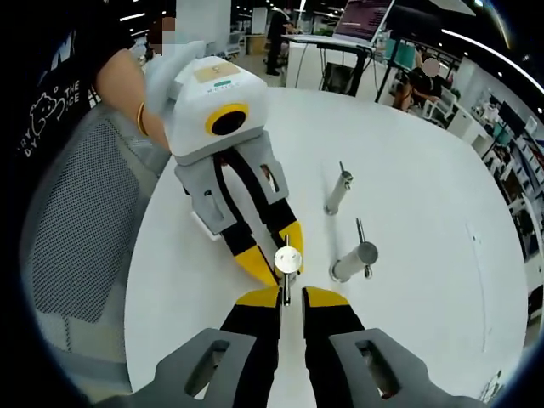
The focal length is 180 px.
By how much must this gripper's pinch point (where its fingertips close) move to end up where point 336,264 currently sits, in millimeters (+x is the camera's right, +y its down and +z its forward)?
(50, -3, 48)

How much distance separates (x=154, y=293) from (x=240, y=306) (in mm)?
151

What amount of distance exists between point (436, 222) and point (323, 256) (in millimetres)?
222

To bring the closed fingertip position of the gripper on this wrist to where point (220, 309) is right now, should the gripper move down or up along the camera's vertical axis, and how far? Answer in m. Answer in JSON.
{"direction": "down", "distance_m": 0.041}

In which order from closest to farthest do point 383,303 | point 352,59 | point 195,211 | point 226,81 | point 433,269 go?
point 226,81 < point 195,211 < point 383,303 < point 433,269 < point 352,59

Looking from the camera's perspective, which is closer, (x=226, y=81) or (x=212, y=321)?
(x=226, y=81)

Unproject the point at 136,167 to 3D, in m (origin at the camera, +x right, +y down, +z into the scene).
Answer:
(-0.258, -0.071, 0.231)

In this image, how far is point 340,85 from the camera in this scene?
1833 mm

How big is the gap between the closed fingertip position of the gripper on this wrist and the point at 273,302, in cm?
4.1

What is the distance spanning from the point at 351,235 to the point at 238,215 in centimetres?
13.8

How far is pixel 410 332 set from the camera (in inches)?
5.32

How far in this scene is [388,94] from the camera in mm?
1553

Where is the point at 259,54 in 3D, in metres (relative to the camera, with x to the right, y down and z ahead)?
(-0.651, -4.164, 3.564)

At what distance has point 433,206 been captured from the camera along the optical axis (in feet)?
0.80

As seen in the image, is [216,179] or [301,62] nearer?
[216,179]

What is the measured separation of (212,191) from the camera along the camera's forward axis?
0.428 feet

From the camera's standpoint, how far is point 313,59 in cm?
140.8

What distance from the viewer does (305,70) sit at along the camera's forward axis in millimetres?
1534

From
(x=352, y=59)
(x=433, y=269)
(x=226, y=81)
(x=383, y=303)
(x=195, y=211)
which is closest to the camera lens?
(x=226, y=81)

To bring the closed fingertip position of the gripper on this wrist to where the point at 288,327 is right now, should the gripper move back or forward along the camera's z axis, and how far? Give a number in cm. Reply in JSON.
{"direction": "forward", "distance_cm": 2.1}

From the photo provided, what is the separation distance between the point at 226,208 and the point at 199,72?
9.9cm

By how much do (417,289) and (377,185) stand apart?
6.60 inches

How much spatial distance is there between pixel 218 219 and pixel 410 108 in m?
2.40

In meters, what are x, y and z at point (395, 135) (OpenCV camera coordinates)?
(0.276, -0.177, 0.355)

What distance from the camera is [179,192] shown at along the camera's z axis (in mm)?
224

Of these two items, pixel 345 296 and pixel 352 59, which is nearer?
pixel 345 296

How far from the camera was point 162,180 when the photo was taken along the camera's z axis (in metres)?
0.23
